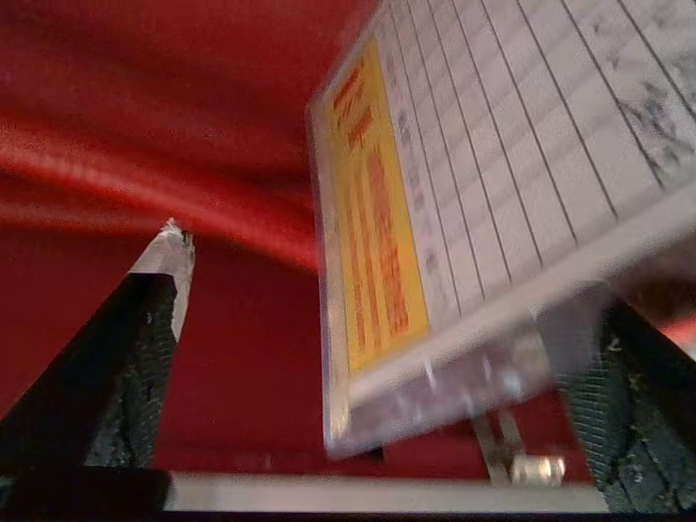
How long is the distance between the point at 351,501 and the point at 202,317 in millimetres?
122

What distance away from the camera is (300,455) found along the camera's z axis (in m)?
0.237

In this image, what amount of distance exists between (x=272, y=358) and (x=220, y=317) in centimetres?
3.6

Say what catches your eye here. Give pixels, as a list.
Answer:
- inspection card (507, 203)

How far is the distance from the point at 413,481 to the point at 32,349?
0.206 m

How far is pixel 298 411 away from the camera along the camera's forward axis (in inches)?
9.66

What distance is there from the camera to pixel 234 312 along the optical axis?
0.253 meters

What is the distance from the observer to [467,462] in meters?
0.294

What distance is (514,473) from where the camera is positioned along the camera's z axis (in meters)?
0.306

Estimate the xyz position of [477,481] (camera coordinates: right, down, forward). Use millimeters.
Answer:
(78, 134, 290)

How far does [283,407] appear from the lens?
0.243 meters

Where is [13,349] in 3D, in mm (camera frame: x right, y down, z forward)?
(-140, 37, 189)

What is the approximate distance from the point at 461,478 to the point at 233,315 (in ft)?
0.547

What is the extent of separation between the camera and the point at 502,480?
0.299m

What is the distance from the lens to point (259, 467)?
0.737 feet
